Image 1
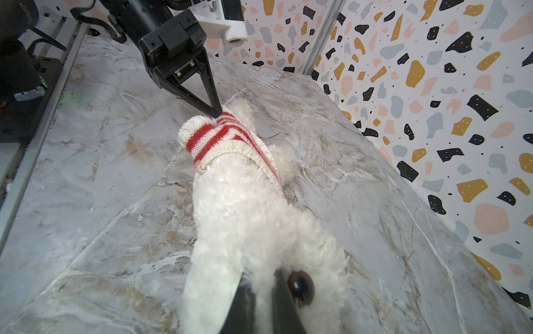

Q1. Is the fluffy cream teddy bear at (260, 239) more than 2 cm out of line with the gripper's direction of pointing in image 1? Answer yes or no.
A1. no

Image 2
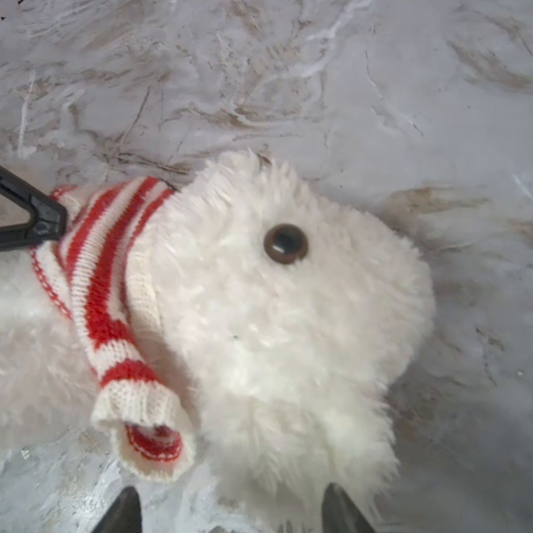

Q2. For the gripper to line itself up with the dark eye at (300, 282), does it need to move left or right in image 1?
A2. right

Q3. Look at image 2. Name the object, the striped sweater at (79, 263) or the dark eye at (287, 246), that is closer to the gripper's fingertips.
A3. the dark eye

